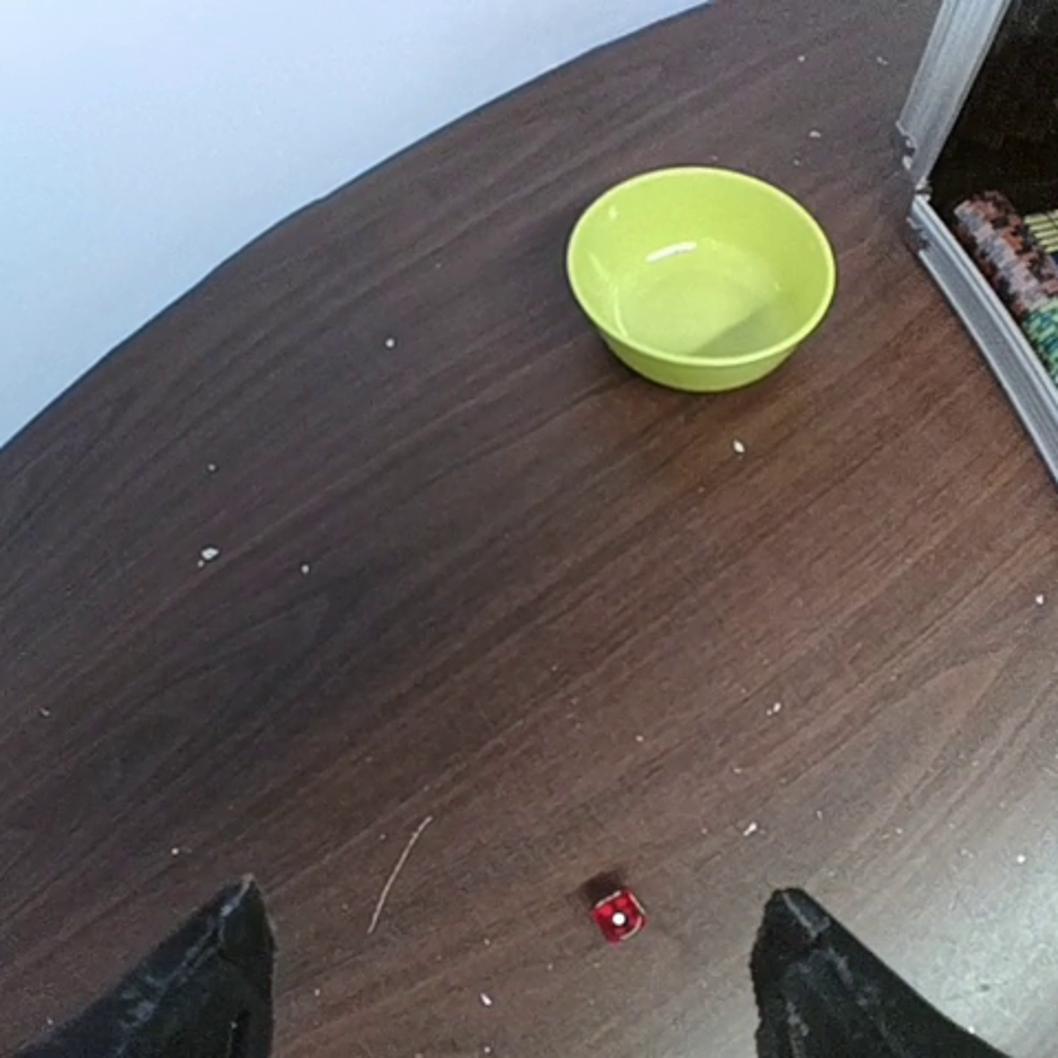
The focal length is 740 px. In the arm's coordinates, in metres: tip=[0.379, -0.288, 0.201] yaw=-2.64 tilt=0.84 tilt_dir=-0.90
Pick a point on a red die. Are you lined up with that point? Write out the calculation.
Red die: pixel (620, 915)
Where the gripper would land, going straight down: (600, 878)
Error right in the picture ≈ 0.008 m
Error up in the picture ≈ -0.014 m
Picture right, in the arm's axes = (cos(yaw), sin(yaw)) = (cos(-2.64), sin(-2.64)) = (-0.877, -0.481)
Picture up, in the arm's axes = (-sin(yaw), cos(yaw)) = (0.481, -0.877)
Move = error right · picture right + error up · picture up = 0.008 · (-0.877, -0.481) + (-0.014) · (0.481, -0.877) = (-0.014, 0.008) m
Target = tip + move = (0.379, -0.288) + (-0.014, 0.008) = (0.365, -0.280) m
Distance to move = √((-0.014)² + 0.008²) = 0.016 m
Lined up (within 0.02 m)? 0.016 < 0.02, so yes
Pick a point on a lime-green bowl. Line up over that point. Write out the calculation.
Lime-green bowl: pixel (702, 274)
Where the gripper would land, going straight down: (600, 878)
Error right in the picture ≈ 0.063 m
Error up in the picture ≈ 0.264 m
Picture right, in the arm's axes = (cos(yaw), sin(yaw)) = (cos(-2.64), sin(-2.64)) = (-0.877, -0.481)
Picture up, in the arm's axes = (-sin(yaw), cos(yaw)) = (0.481, -0.877)
Move = error right · picture right + error up · picture up = 0.063 · (-0.877, -0.481) + 0.264 · (0.481, -0.877) = (0.072, -0.262) m
Target = tip + move = (0.379, -0.288) + (0.072, -0.262) = (0.451, -0.550) m
Distance to move = √(0.072² + (-0.262)²) = 0.272 m
Lined up before the move (within 0.02 m)? 0.272 ≥ 0.02, so no
